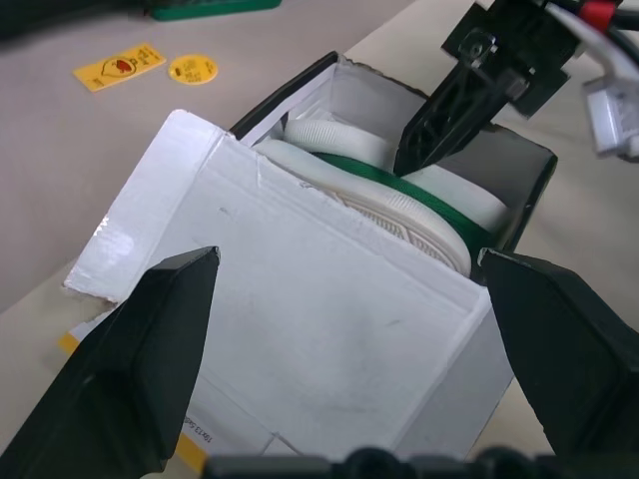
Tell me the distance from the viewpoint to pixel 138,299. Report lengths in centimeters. About 6.9 centimeters.
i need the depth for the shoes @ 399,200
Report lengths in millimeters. About 206 millimeters.
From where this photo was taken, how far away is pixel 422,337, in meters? About 0.186 meters.
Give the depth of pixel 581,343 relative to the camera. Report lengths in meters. About 0.065 meters.
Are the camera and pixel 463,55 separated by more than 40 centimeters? No.
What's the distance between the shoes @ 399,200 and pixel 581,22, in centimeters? About 10.8 centimeters.
